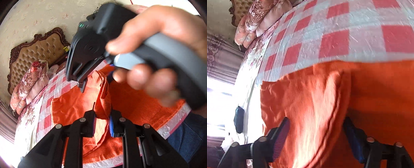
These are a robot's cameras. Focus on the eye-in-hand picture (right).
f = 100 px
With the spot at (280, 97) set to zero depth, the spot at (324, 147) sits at -9.9cm.
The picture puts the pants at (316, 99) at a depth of 13.1cm.
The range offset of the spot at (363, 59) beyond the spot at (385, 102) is 3.6cm.
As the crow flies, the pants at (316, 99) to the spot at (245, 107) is 86.2cm.
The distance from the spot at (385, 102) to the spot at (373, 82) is 2.6cm.
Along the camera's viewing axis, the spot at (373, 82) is 9.9cm out.
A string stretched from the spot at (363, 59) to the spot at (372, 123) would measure 8.6cm.
